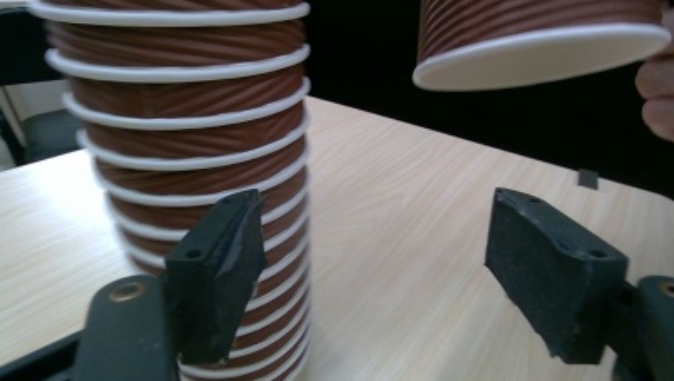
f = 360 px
From where the picture was taken, the surface at (144, 161) is about 115 millimetres away.
The surface at (430, 289) has a depth from the camera of 268 millimetres.
distance from the surface at (106, 92) to the surface at (44, 45) is roughly 1063 millimetres
The z-distance from the camera to the surface at (44, 45) is 887 millimetres.
The distance from the surface at (454, 186) to the surface at (99, 117) is 350 millimetres.
Checking the surface at (454, 186) against the surface at (245, 167), the farther from the camera turns out to be the surface at (454, 186).
